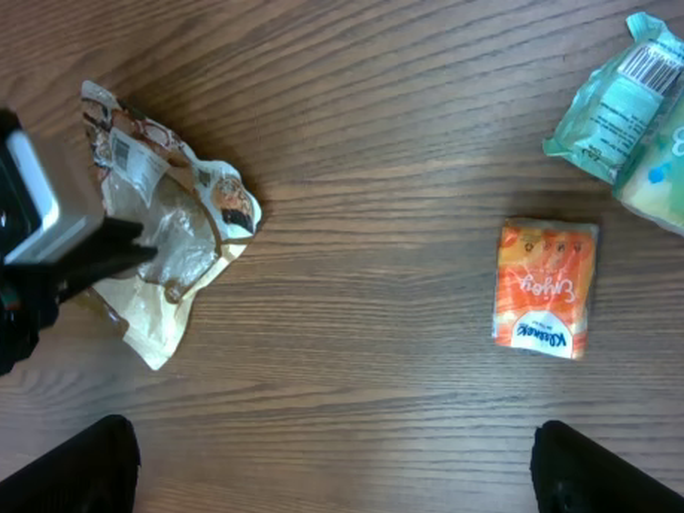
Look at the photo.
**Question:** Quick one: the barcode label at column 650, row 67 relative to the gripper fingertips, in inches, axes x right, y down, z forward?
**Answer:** (5.6, -5.0, 5.1)

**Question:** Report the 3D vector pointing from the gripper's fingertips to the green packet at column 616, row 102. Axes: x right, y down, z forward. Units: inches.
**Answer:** (5.2, -4.5, 5.5)

